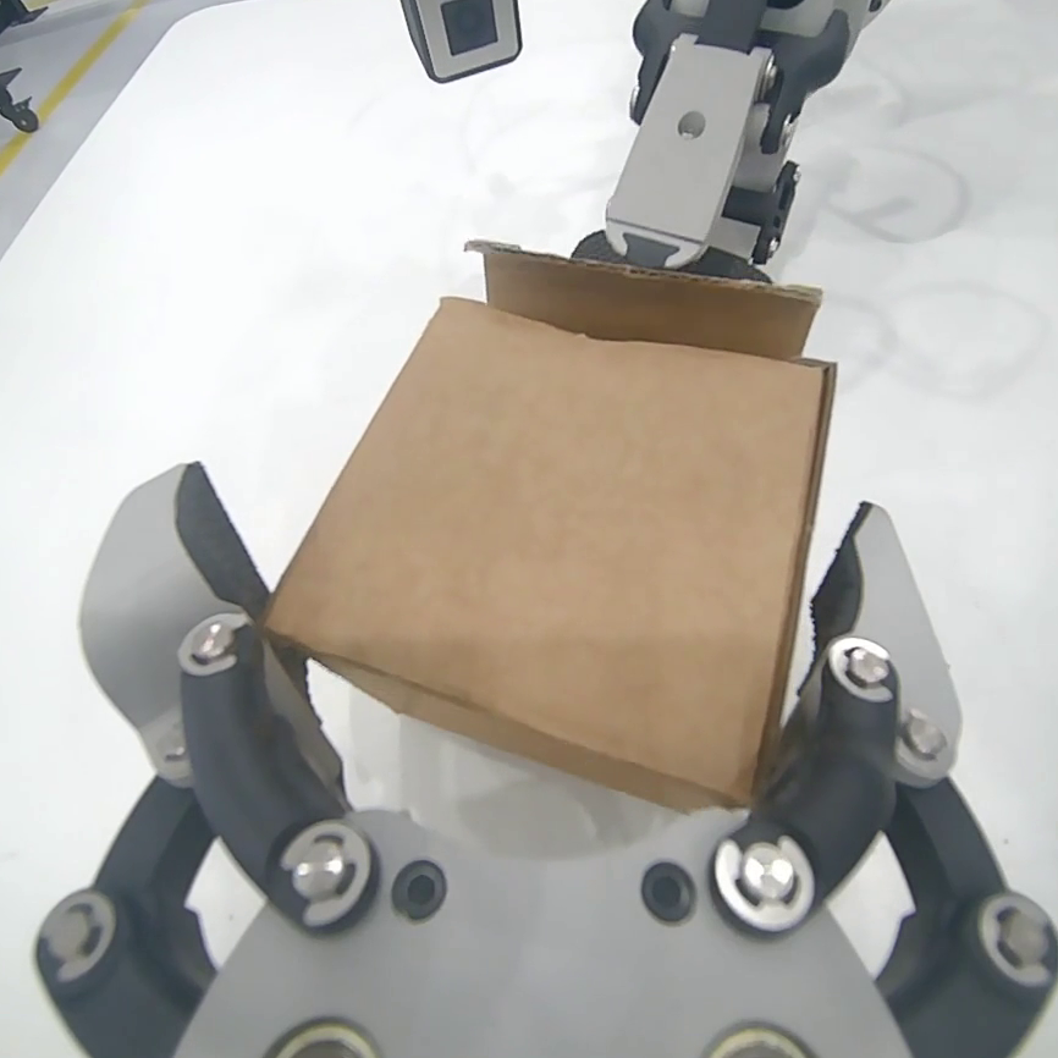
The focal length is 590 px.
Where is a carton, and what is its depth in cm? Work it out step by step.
Pixel: (561, 533)
Endpoints: (321, 509), (800, 595)
Span in pixels = √((800 - 321)² + (595 - 509)²) = 487 px
Real span ≈ 8.5 cm
Depth = focal length × real span / span in pixels = 590 × 8.5 / 487 = 10.3 cm
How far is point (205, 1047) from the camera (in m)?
0.04
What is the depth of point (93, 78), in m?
1.93
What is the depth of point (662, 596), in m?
0.09
